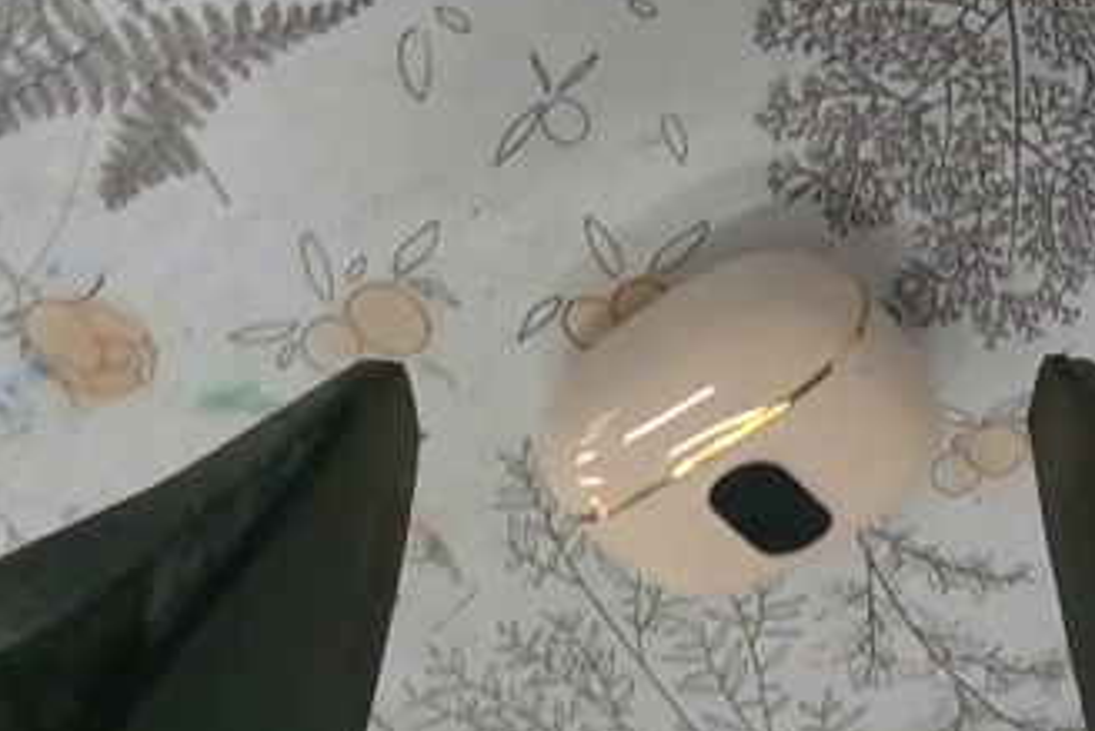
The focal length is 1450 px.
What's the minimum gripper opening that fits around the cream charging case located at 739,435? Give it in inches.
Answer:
About 2.0 inches across.
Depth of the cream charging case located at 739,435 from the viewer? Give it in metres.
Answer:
0.192 metres from the camera.
